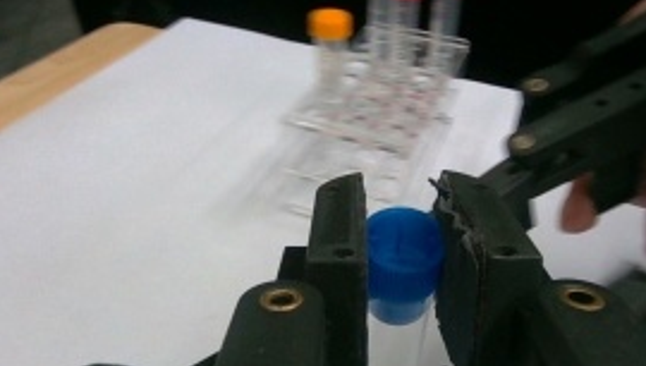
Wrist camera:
How far off is the spot at <99, 163> from whoever took this picture?
Answer: about 38.5 centimeters
Could you estimate how far the spot at <520, 187> is from the camera?
Answer: about 13.8 centimeters
Tell me the distance from the viewpoint to the spot at <506, 238>.
Answer: about 7.4 centimeters
